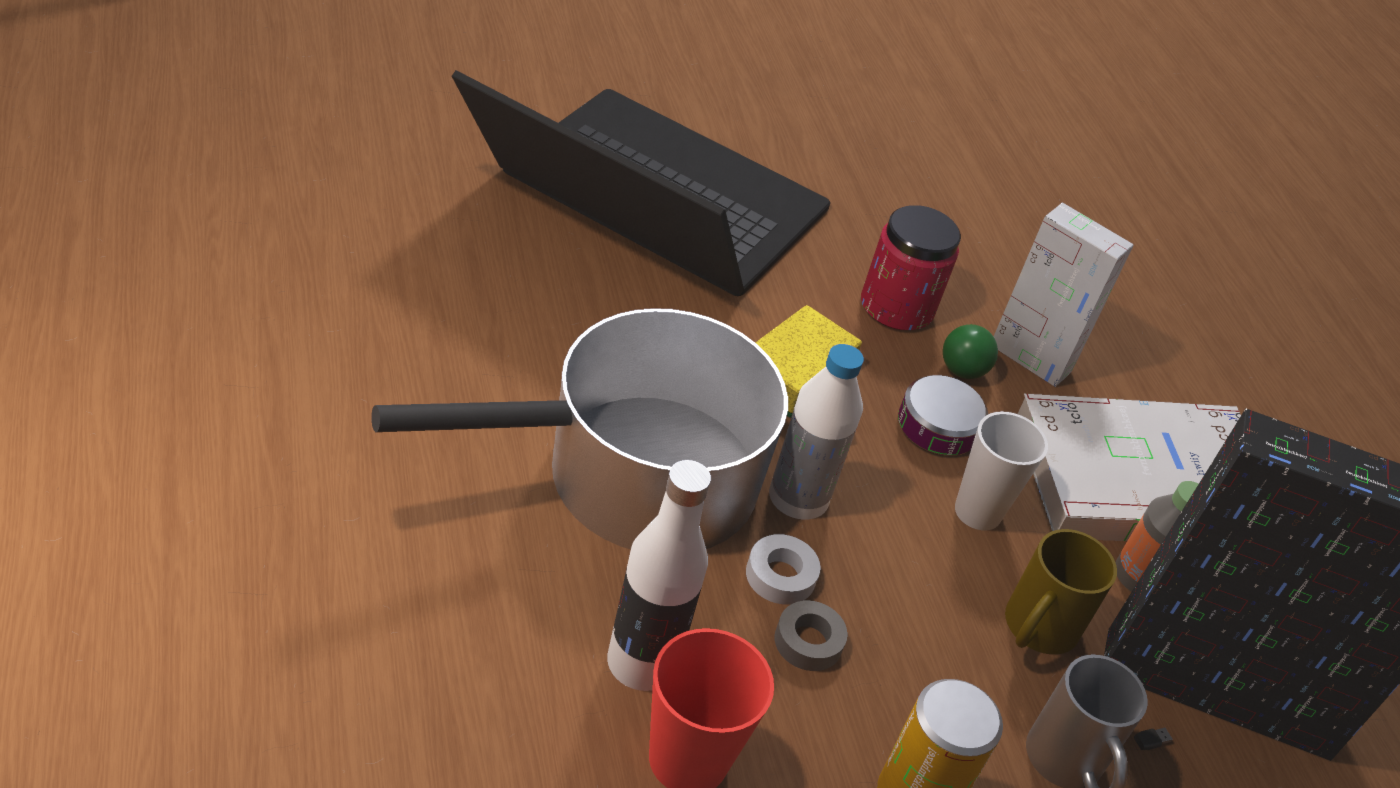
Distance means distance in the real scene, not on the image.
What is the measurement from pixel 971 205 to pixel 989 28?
0.435 metres

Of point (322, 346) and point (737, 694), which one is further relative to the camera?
point (322, 346)

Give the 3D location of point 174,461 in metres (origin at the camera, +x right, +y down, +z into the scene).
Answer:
(-0.457, 0.059, 1.280)

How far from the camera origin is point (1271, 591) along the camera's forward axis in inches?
46.06

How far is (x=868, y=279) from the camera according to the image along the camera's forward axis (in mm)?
1569

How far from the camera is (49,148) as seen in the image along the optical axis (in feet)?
5.063

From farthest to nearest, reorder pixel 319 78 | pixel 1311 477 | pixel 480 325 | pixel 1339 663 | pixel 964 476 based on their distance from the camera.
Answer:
pixel 319 78
pixel 480 325
pixel 964 476
pixel 1339 663
pixel 1311 477

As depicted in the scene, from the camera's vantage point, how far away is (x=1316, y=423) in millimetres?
1588

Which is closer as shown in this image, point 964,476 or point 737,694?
point 737,694

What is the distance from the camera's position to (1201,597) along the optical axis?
1.199m

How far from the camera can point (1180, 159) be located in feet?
6.296

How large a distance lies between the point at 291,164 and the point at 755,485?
66.2 cm

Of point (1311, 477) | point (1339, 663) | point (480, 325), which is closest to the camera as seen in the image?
point (1311, 477)

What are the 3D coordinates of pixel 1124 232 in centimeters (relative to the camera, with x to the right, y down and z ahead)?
(51.3, -19.5, 177.9)

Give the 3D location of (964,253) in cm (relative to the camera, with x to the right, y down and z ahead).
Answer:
(30.4, -16.2, 169.3)

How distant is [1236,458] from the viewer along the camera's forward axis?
1101 mm

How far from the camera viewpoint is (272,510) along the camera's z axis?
1261mm

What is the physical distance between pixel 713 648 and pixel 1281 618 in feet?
1.516

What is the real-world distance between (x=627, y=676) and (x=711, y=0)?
111.2 centimetres

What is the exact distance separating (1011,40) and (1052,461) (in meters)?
0.854

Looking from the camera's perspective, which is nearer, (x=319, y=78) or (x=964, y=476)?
(x=964, y=476)

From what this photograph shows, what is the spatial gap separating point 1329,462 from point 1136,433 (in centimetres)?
37.6

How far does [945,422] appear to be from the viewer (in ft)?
4.708
